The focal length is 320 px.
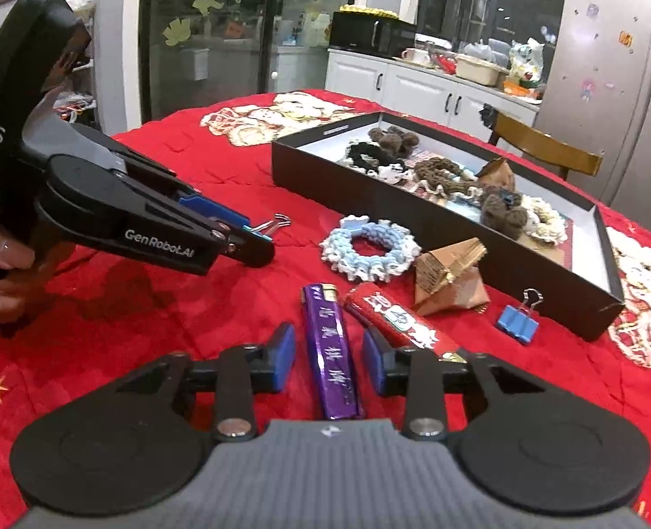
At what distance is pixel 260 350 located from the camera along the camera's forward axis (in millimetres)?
101

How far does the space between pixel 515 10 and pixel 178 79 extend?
6.757 feet

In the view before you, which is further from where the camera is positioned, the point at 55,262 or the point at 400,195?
the point at 400,195

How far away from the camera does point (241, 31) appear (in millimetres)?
1455

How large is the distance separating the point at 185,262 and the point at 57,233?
0.061 meters

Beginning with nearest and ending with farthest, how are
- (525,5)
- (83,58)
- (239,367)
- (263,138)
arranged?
(239,367)
(263,138)
(83,58)
(525,5)

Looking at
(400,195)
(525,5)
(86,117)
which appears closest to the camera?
(400,195)

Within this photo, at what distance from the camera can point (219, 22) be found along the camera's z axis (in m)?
1.316

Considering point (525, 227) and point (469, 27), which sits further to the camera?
point (469, 27)

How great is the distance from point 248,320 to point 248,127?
33.8 centimetres

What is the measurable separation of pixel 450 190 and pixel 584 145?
1.200 meters

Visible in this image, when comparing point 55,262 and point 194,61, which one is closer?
point 55,262

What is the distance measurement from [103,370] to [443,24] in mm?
2530

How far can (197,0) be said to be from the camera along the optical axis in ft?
3.712

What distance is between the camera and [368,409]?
5.25 inches

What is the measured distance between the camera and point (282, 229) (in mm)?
248

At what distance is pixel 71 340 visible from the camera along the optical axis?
14.2cm

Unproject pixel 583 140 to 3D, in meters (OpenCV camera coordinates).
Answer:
(1.040, -0.489, 0.948)

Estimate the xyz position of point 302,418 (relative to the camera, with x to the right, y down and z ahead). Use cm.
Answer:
(-1.0, 6.7, 13.2)

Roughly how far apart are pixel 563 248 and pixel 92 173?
0.373m

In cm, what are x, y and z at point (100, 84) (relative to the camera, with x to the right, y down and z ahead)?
(-99.7, -77.6, 102.7)

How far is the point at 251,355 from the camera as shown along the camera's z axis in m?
0.097

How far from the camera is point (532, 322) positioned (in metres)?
0.181
